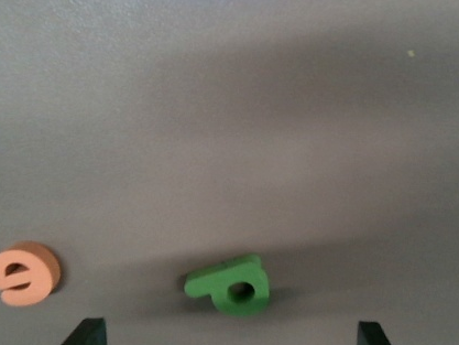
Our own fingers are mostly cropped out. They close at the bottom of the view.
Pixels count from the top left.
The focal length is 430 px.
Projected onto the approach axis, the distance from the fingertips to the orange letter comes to 1 centimeter.
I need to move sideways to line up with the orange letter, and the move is 9 centimeters left.
